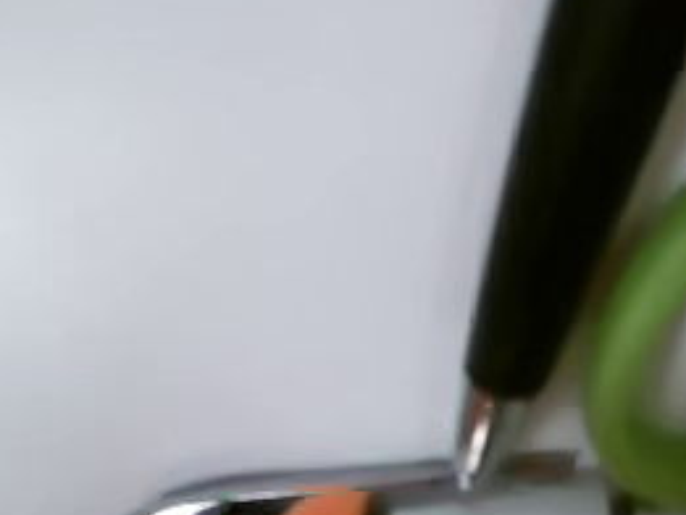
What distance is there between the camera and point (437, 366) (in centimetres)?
9.0

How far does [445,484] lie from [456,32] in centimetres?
5.0

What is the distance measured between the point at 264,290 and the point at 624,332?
3.4cm

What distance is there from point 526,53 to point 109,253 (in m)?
0.04

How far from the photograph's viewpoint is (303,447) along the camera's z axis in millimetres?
99

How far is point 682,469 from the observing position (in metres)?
0.09

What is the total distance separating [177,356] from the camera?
9.3cm

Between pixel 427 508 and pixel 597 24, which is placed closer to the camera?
pixel 597 24

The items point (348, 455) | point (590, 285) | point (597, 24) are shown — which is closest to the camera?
point (597, 24)

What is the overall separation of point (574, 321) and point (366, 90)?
0.085 ft

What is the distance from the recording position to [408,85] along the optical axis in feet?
0.23

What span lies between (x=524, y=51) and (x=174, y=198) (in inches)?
1.30

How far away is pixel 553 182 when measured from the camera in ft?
0.21

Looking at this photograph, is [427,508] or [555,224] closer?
[555,224]

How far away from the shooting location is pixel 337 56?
0.232 ft

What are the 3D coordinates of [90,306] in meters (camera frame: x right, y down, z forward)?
(-0.024, 0.005, 0.090)

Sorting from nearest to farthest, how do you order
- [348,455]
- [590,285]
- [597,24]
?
[597,24] → [590,285] → [348,455]

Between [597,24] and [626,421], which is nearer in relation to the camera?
[597,24]

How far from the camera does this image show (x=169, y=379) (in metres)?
0.10

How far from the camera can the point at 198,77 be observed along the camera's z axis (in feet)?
0.24

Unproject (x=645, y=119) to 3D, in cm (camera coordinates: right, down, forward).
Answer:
(2.1, -1.0, 6.2)

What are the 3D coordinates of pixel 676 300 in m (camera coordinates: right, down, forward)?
(0.028, 0.004, 0.072)

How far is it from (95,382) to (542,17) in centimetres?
5.9
